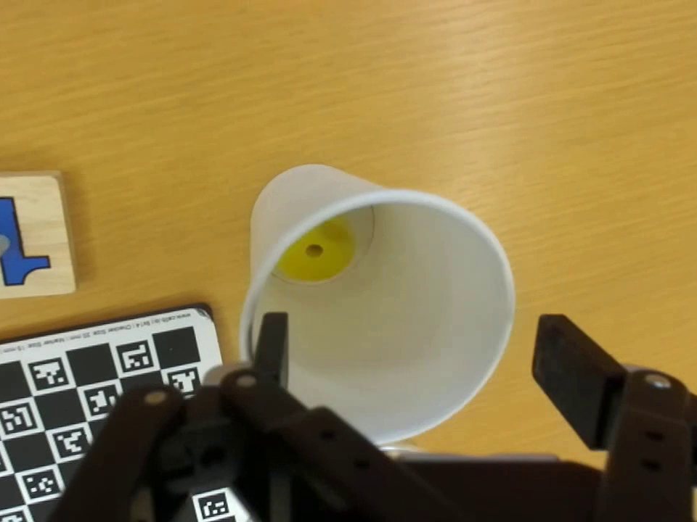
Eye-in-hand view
Input: When you look at this photo, can you tell me which of the two, the point at x=115, y=19 or the point at x=323, y=478, is positioned farther away from the camera that took it?
[1] the point at x=115, y=19 [2] the point at x=323, y=478
Output: [1] the point at x=115, y=19
Input: Tell me the distance from the viewpoint to the point at x=255, y=412.
[1] 0.160 meters [2] 0.046 meters [3] 0.070 meters [4] 0.106 meters
Output: [4] 0.106 meters
Input: the point at x=298, y=282 or the point at x=597, y=273 nearer to camera
[1] the point at x=298, y=282 [2] the point at x=597, y=273
Output: [1] the point at x=298, y=282
Input: The point at x=255, y=24 is how far from the camera?
[1] 0.124 meters [2] 0.221 meters
Output: [2] 0.221 meters
Input: The point at x=369, y=146 — depth?
[1] 0.254 meters [2] 0.464 meters
Output: [1] 0.254 meters
Input: Between the point at x=255, y=24 and the point at x=255, y=412, how far is it?
[1] 0.334 meters [2] 0.174 meters [3] 0.642 meters [4] 0.091 meters
Output: [2] 0.174 meters
